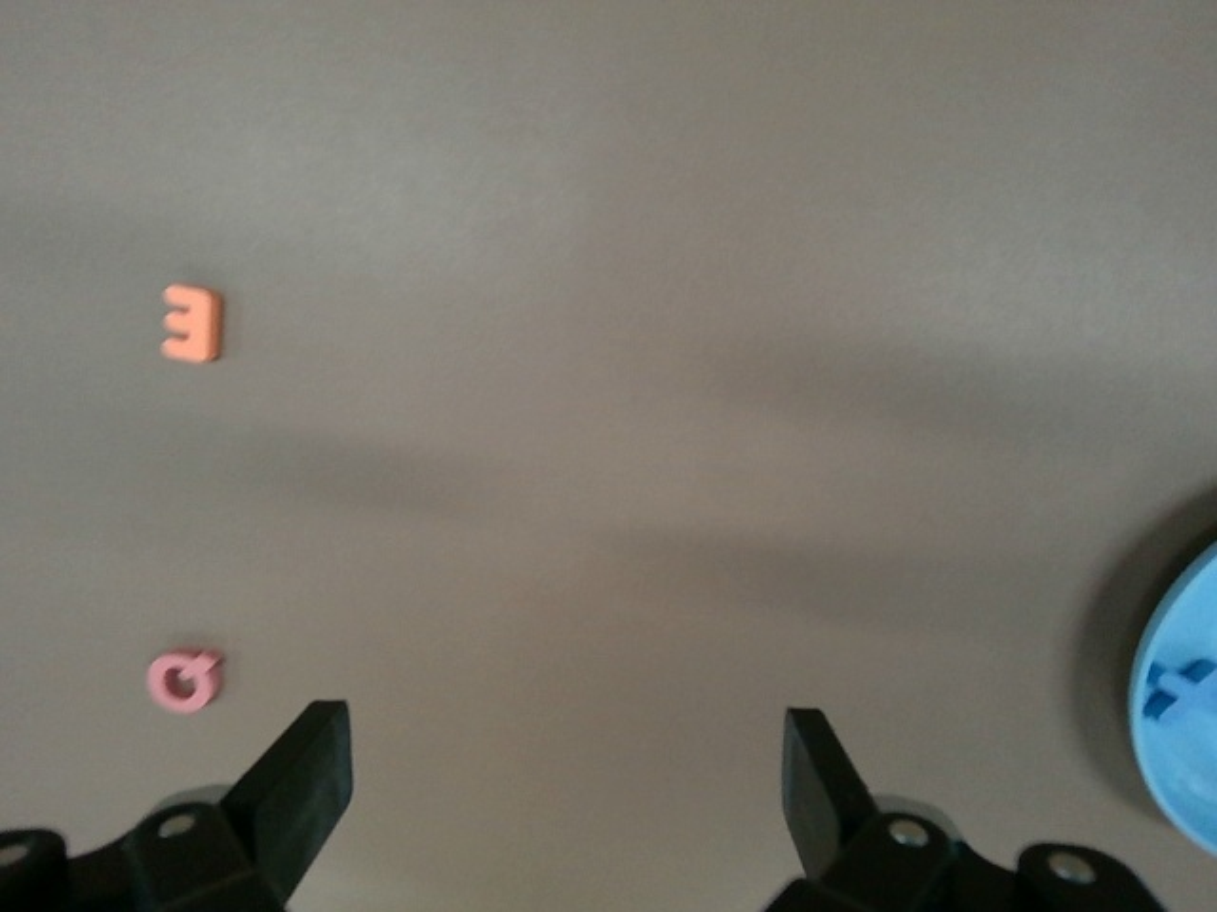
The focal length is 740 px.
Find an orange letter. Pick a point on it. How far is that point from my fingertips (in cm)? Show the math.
Where the fingertips would meet: at (568, 742), depth ≈ 16.4 cm
Orange letter: at (193, 322), depth ≈ 32.3 cm
Forward = object depth − fingertip depth = 32.3 − 16.4 = 15.9 cm
Right of the fingertips ≈ -17.6 cm
Down from the fingertips ≈ -12.5 cm
Total distance = √(forward² + right² + down²) = √(15.9² + (-17.6)² + (-12.5)²) = 26.8 cm
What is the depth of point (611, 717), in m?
0.368
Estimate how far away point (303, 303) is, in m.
0.326
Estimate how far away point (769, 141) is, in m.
0.301
